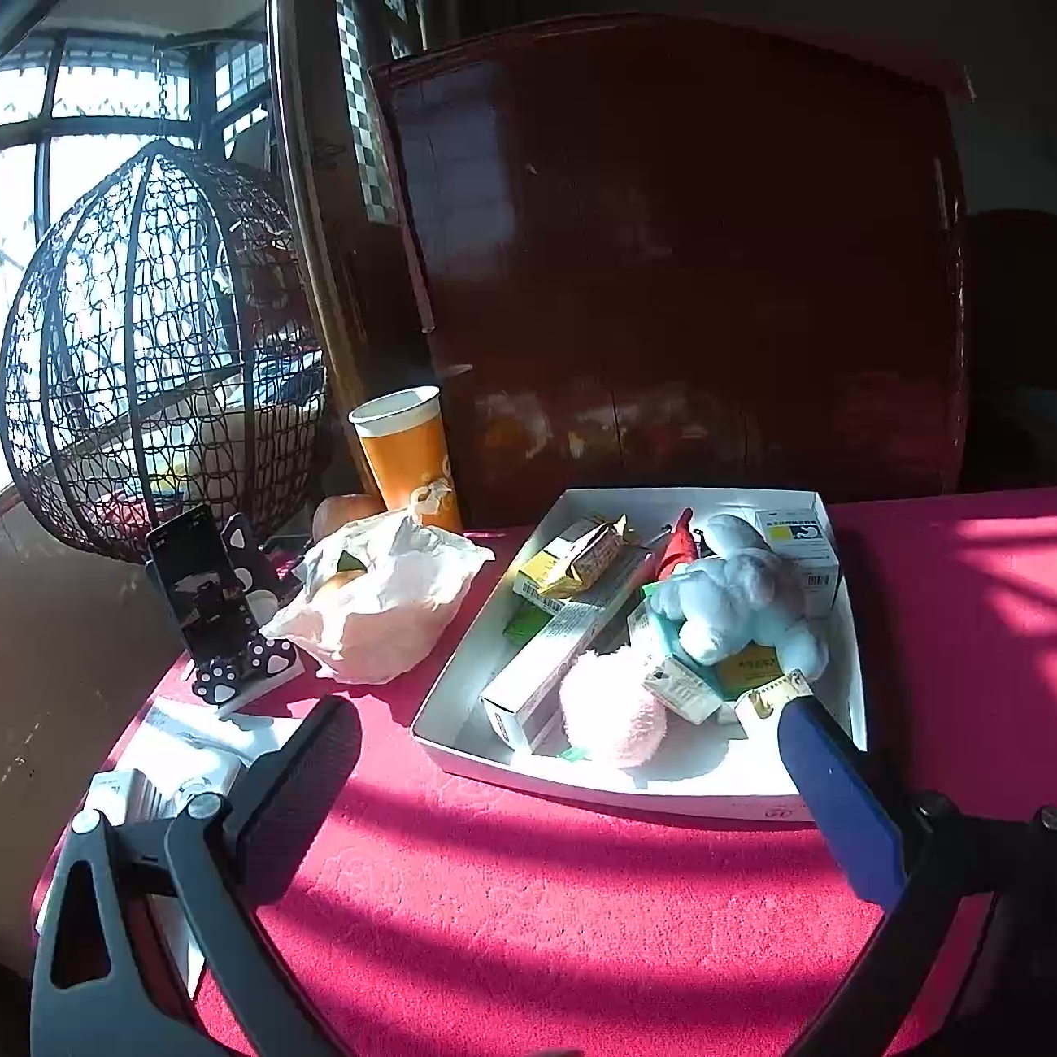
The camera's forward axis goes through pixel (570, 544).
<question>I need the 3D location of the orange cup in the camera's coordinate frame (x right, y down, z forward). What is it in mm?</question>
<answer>[-139, -77, 416]</answer>
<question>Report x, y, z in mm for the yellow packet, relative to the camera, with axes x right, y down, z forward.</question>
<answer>[5, 8, 336]</answer>
